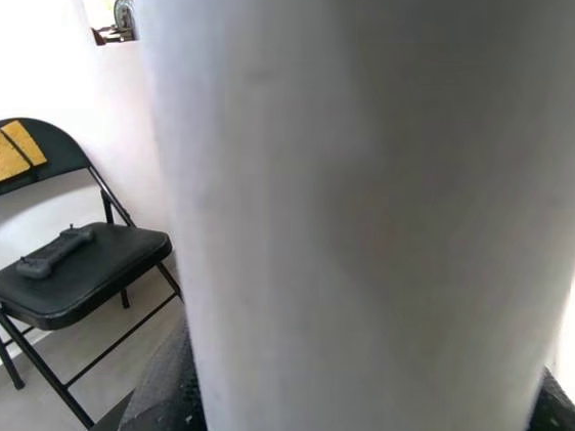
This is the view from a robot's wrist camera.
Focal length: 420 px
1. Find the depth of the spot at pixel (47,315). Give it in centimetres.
About 81.8 centimetres.
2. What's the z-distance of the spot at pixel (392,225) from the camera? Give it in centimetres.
About 4.8 centimetres.
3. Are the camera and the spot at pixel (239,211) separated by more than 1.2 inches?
Yes.
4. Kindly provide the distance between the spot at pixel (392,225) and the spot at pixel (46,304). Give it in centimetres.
About 95.9 centimetres.
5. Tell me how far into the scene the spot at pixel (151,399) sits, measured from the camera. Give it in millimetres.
About 61 millimetres.
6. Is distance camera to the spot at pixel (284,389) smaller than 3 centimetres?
No.
